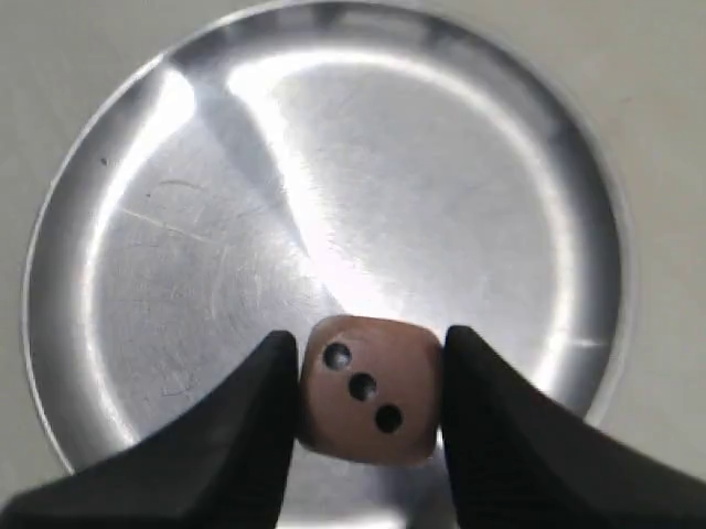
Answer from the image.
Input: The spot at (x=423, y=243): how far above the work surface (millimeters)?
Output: Approximately 0 mm
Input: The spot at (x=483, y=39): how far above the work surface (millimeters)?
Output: Approximately 16 mm
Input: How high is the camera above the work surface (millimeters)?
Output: Approximately 239 mm
